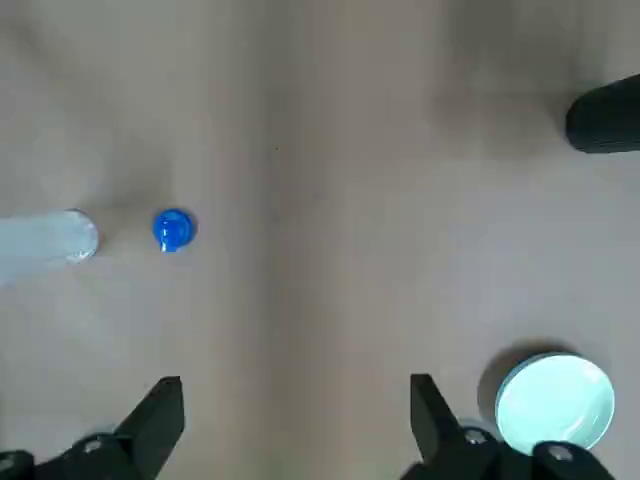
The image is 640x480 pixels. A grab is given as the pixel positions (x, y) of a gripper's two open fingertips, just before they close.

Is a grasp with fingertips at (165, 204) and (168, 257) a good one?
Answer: Yes

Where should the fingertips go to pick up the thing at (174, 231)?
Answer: [[164, 206], [183, 254]]

